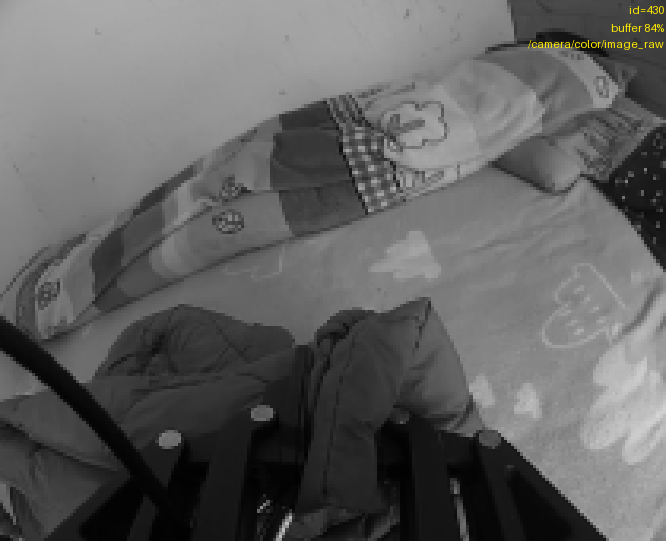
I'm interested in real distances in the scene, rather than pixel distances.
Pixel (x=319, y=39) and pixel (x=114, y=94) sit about 25.8 in from each other.
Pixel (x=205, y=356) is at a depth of 10.6 in.
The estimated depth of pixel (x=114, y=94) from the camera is 25.0 in.
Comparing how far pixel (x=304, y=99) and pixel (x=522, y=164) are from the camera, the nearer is pixel (x=522, y=164).
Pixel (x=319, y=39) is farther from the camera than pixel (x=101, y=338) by 7.2 in.
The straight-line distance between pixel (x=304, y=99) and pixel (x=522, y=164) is 24.8 in.
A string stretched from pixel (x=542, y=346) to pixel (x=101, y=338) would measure 28.8 in.
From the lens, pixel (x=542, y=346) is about 8.8 in away.
